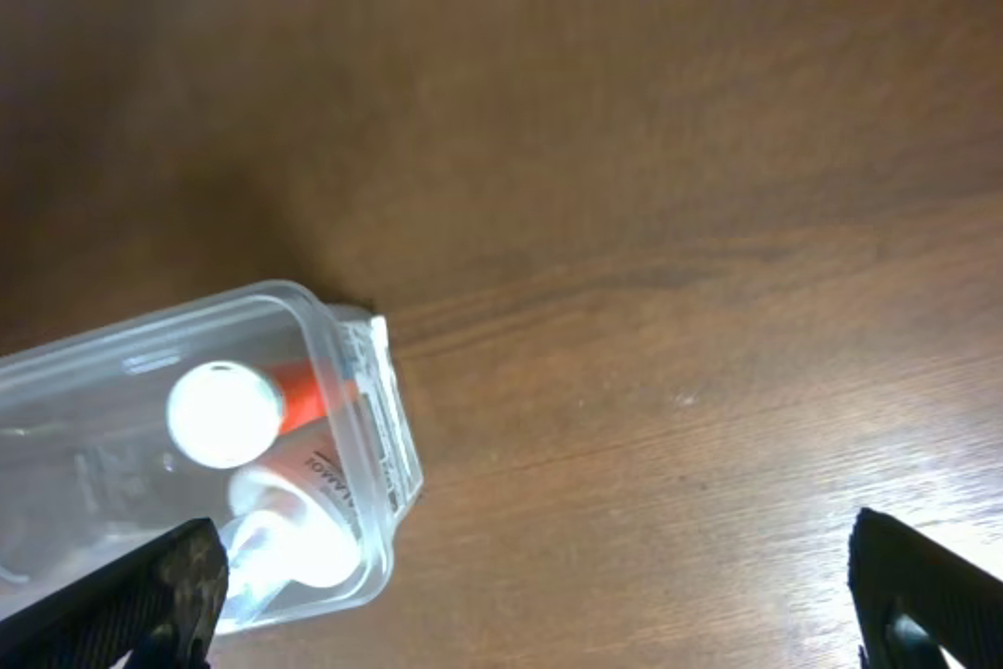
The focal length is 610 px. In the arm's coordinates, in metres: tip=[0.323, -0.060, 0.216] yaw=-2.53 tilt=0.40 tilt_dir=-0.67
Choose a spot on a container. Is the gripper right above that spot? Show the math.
Container: at (64, 480)
Going straight down, the gripper lands at: (566, 377)
Error right in the image ≈ -0.303 m
Error up in the image ≈ -0.071 m
Image right, in the arm's axes = (cos(yaw), sin(yaw)) = (cos(-2.53), sin(-2.53)) = (-0.819, -0.574)
Image up, in the arm's axes = (-sin(yaw), cos(yaw)) = (0.574, -0.819)
Move = error right * image right + error up * image up = -0.303 * (-0.819, -0.574) + (-0.071) * (0.574, -0.819) = (0.207, 0.232) m
Target = tip + move = (0.323, -0.060) + (0.207, 0.232) = (0.530, 0.172) m
Distance to move = sqrt(0.207^2 + 0.232^2) = 0.311 m
Lined up (within 0.02 m)? 0.311 >= 0.02, so no
